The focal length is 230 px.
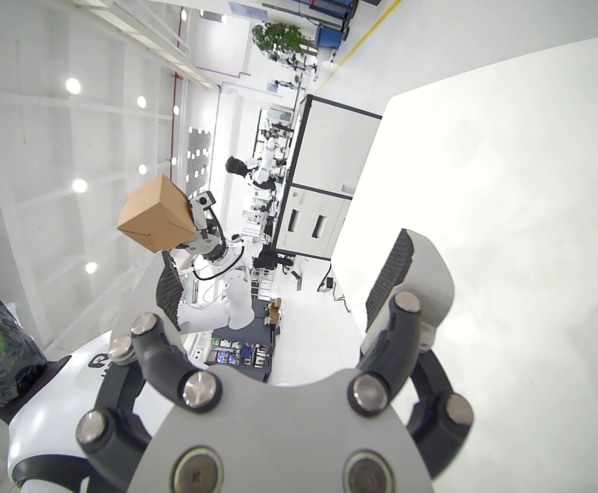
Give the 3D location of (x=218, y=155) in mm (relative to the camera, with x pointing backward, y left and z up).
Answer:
(-6521, 2017, 2358)

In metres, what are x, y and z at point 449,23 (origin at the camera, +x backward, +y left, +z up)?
(-1.329, -1.091, 1.418)

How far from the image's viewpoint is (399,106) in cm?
59.8

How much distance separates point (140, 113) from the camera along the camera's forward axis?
4.421 metres

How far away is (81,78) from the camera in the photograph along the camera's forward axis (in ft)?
10.267

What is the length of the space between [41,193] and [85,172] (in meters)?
0.759

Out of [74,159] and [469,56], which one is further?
[74,159]

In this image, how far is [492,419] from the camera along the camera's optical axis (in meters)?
0.230

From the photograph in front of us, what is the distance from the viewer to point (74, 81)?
119.94 inches

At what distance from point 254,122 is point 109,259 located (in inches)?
195.74

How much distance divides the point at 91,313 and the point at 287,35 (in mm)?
6915

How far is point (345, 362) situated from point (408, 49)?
2883 mm

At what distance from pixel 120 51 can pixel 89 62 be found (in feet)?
2.500

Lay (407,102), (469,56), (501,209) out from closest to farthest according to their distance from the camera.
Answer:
(501,209) → (407,102) → (469,56)

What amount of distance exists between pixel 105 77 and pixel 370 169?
496.8cm

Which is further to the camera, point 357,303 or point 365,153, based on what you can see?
point 365,153

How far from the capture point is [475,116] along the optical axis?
1.142 ft

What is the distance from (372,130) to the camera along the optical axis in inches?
37.59

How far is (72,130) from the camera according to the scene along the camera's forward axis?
321.3 cm

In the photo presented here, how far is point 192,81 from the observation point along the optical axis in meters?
6.066

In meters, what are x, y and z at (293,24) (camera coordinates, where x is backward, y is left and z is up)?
(-4.515, -0.148, 4.494)

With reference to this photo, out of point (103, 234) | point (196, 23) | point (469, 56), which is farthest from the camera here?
point (196, 23)

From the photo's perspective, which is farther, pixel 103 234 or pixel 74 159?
pixel 103 234
